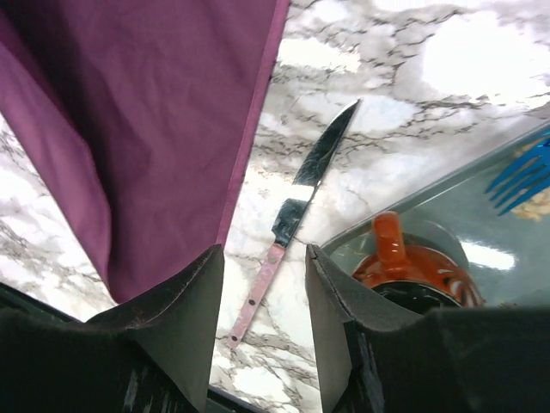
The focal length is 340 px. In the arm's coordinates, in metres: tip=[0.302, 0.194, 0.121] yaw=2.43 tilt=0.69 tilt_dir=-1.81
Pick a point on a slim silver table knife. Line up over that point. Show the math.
Slim silver table knife: pixel (310, 174)
Where the gripper would land: (320, 198)
Offset right in the image ≈ -0.007 m
Offset up in the image ≈ 0.018 m
Image right, in the arm's axes = (cos(yaw), sin(yaw)) = (cos(2.43), sin(2.43)) = (-0.757, 0.653)
Image up, in the arm's axes = (-sin(yaw), cos(yaw)) = (-0.653, -0.757)
Move = offset right × image right + offset up × image up = -0.007 × (-0.757, 0.653) + 0.018 × (-0.653, -0.757) = (-0.006, -0.018) m
Target = tip + move = (0.302, 0.194) + (-0.006, -0.018) = (0.296, 0.176) m
Length of the move = √((-0.006)² + (-0.018)²) = 0.019 m
Lined up already (within 0.02 m)? 0.019 < 0.02, so yes
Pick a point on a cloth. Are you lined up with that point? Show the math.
Cloth: pixel (132, 98)
Where the gripper would land: (320, 198)
Offset right in the image ≈ -0.156 m
Offset up in the image ≈ 0.073 m
Image right, in the arm's axes = (cos(yaw), sin(yaw)) = (cos(2.43), sin(2.43)) = (-0.757, 0.653)
Image up, in the arm's axes = (-sin(yaw), cos(yaw)) = (-0.653, -0.757)
Move = offset right × image right + offset up × image up = -0.156 × (-0.757, 0.653) + 0.073 × (-0.653, -0.757) = (0.070, -0.157) m
Target = tip + move = (0.302, 0.194) + (0.070, -0.157) = (0.372, 0.037) m
Length of the move = √(0.070² + (-0.157)²) = 0.172 m
Lined up (within 0.02 m)? 0.172 ≥ 0.02, so no
